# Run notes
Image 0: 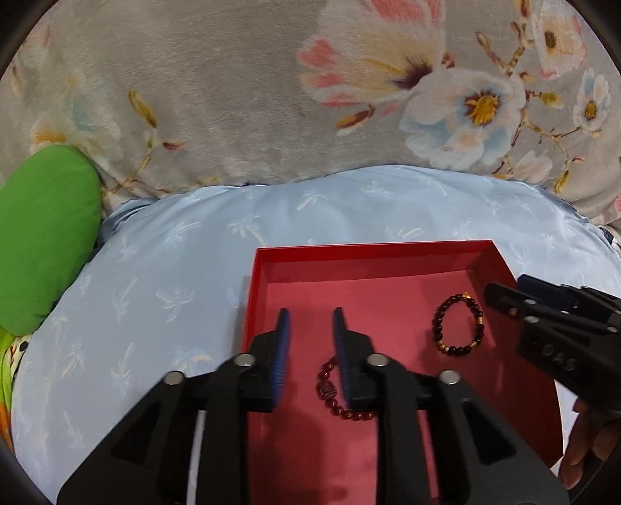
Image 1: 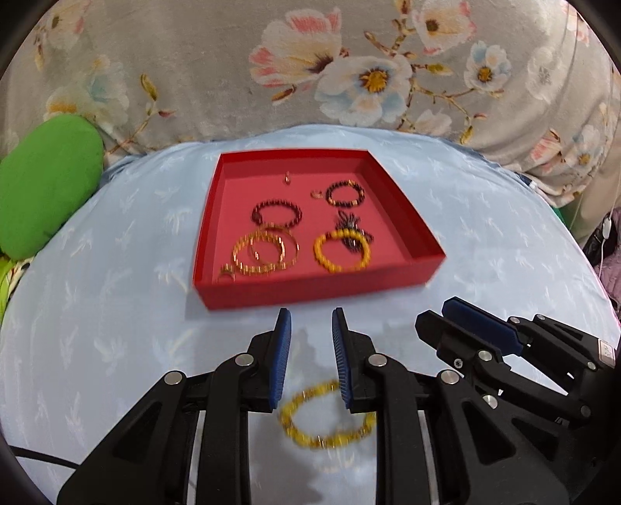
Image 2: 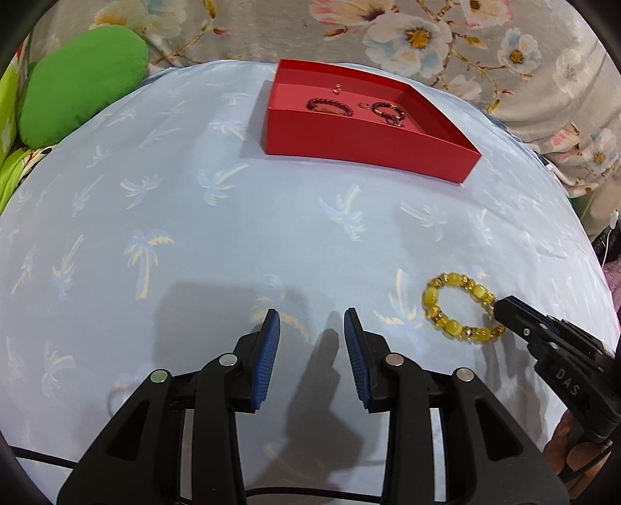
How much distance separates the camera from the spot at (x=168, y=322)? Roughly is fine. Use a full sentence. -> The spot at (x=168, y=322) sits 12 centimeters from the camera.
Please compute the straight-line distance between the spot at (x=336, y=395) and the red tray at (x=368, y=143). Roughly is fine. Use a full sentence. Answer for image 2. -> The distance of the spot at (x=336, y=395) from the red tray at (x=368, y=143) is about 21 centimeters.
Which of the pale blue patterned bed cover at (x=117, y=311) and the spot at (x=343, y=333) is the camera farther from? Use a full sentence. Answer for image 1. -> Of the pale blue patterned bed cover at (x=117, y=311) and the spot at (x=343, y=333), the one farther from the camera is the pale blue patterned bed cover at (x=117, y=311).
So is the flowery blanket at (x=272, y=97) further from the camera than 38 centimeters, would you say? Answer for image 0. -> no
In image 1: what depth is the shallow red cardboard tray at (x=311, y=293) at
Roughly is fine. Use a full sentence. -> Looking through the camera, the shallow red cardboard tray at (x=311, y=293) is about 21 centimeters away.
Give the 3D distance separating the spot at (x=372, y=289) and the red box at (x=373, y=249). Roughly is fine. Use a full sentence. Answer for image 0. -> The red box at (x=373, y=249) lies at a distance from the spot at (x=372, y=289) of about 4 centimeters.
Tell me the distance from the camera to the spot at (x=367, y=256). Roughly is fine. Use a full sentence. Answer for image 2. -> The spot at (x=367, y=256) has a depth from the camera of 17 centimeters.
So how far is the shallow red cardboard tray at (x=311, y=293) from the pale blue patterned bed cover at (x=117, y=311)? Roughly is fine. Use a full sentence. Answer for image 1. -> The estimated distance from the pale blue patterned bed cover at (x=117, y=311) to the shallow red cardboard tray at (x=311, y=293) is 21 centimeters.
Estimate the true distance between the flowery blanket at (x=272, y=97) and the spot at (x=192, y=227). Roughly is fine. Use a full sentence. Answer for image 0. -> In the real scene, the flowery blanket at (x=272, y=97) and the spot at (x=192, y=227) are separated by 19 centimeters, point to point.
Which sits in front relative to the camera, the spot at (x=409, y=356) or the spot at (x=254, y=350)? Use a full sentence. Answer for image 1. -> Looking at the spot at (x=409, y=356) and the spot at (x=254, y=350), the camera sits closer to the spot at (x=254, y=350).
